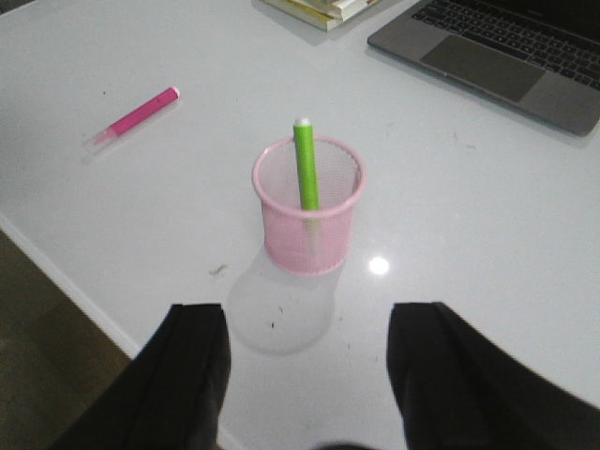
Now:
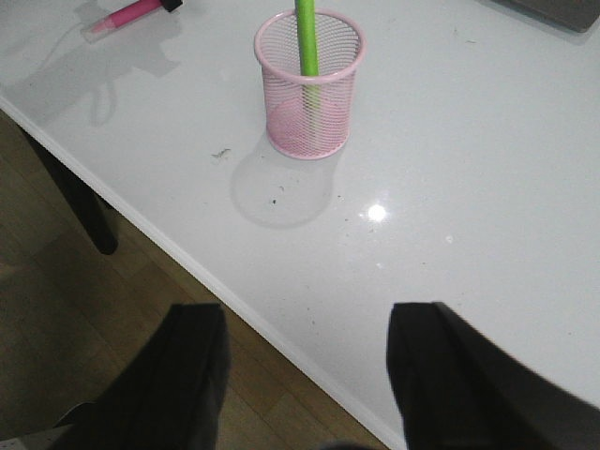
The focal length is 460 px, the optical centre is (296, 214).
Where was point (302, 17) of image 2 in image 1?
[301, 146]
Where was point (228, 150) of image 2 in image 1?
[225, 266]
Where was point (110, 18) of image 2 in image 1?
[111, 128]
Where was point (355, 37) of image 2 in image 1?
[355, 165]
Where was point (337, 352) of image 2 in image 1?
out of view
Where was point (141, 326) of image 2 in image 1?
hidden
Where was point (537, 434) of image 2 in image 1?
on the gripper
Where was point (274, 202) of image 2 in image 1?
[272, 325]
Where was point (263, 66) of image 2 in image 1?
[262, 200]
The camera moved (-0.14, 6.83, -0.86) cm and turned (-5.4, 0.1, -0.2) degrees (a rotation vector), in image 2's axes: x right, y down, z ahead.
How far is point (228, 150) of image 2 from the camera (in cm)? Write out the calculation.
In image 1: (225, 266)
Lens distortion: small
Corrected for the turn = (225, 266) rotated by (5.4, -0.1, 0.2) degrees = (225, 222)
Shift in y = 222 - 150 = 72 px
Pixels from centre = 222 - 214 = 8 px
Depth = (focal length * move down - pixels from centre * move ahead) / shift = (460 * 6.83 - 8 * (-0.86)) / 72 = (3141.8 - (-6.88)) / 72 = 3148.68 / 72 = 43.7 cm
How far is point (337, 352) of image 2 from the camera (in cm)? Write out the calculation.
In image 1: out of view, so can't triangulate
Estimated depth: about 33.6 cm
